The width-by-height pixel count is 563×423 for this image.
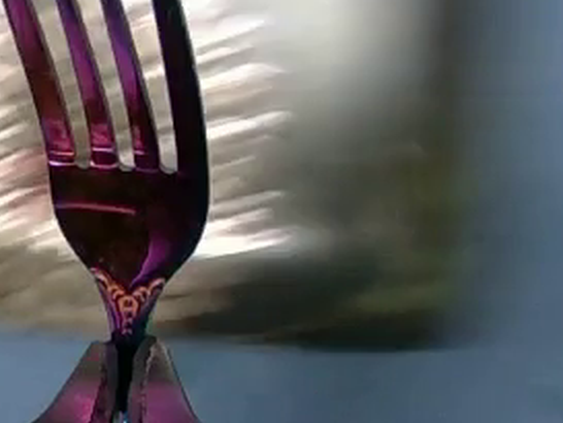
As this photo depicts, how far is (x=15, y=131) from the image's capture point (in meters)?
0.269

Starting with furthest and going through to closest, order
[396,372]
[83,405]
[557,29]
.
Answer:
[396,372] → [557,29] → [83,405]

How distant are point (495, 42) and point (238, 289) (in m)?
0.106

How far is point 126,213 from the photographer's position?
0.437 ft

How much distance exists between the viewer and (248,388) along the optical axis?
269mm

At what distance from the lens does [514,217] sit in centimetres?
24.7

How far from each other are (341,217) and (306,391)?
2.33 inches

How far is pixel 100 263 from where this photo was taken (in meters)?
0.134

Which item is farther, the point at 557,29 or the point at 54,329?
the point at 54,329

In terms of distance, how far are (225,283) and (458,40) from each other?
101mm

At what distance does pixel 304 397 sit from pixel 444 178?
83 mm

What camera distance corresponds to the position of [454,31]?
24.1 cm

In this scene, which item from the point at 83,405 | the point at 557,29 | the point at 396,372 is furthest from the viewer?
the point at 396,372

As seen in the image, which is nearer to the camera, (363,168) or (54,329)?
(363,168)

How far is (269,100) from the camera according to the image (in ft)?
0.820

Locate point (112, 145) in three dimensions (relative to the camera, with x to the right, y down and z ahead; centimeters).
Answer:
(-2.8, -1.1, 13.2)

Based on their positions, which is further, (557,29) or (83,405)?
(557,29)

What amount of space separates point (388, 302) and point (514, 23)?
3.43 inches

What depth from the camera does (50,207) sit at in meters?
0.271

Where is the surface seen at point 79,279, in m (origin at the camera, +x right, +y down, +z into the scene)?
(-0.070, 0.023, 0.273)

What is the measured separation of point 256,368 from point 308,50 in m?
0.103

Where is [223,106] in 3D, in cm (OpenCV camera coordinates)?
(-1.8, -3.2, 25.3)

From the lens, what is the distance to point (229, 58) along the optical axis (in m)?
0.251
